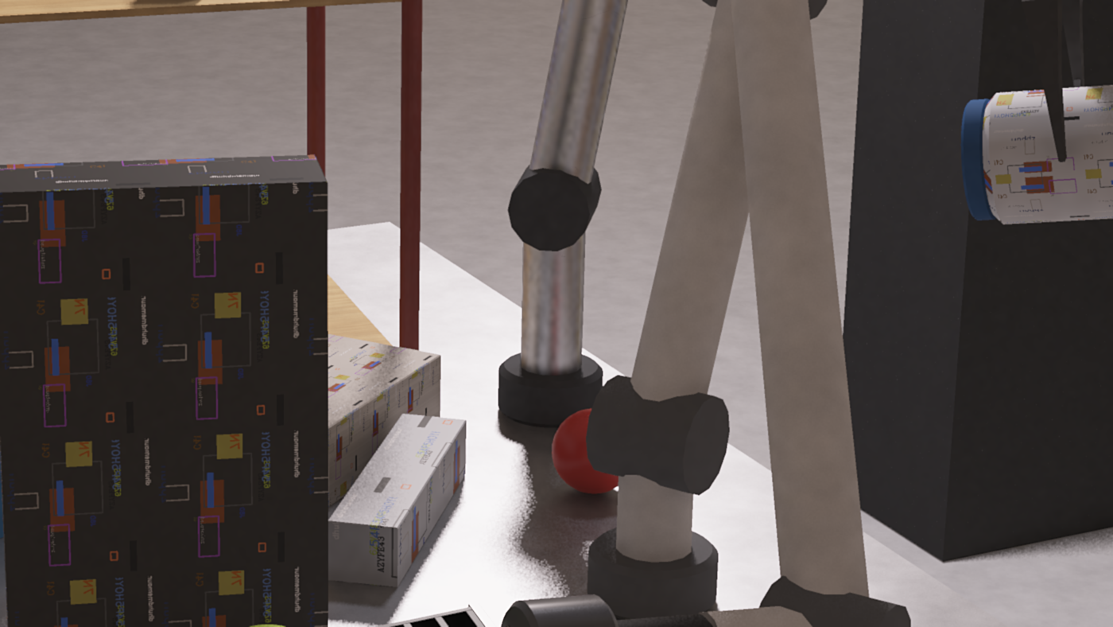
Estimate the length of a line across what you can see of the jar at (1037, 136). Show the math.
Real size ≈ 8.8 cm
Endpoints: (1035, 90), (1042, 221)
Apparent size = √((1042 - 1035)² + (221 - 90)²) = 131 px
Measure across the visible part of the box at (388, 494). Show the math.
Real size ≈ 6.0 cm
Endpoints: (359, 477), (435, 523)
Apparent size = √((435 - 359)² + (523 - 477)²) = 89 px
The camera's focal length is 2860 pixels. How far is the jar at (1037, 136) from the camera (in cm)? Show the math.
Depth = focal length · real size / apparent size = 2860 · 8.8 / 131 = 192.1 cm
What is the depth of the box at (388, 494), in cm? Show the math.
Depth = focal length · real size / apparent size = 2860 · 6.0 / 89 = 192.8 cm
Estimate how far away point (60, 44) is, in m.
6.390
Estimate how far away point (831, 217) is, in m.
5.273
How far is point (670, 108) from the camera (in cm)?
598.9
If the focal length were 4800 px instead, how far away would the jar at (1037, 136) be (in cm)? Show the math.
Depth = focal length · real size / apparent size = 4800 · 8.8 / 131 = 322.4 cm
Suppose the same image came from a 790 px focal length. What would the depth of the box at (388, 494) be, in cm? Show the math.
Depth = focal length · real size / apparent size = 790 · 6.0 / 89 = 53.3 cm
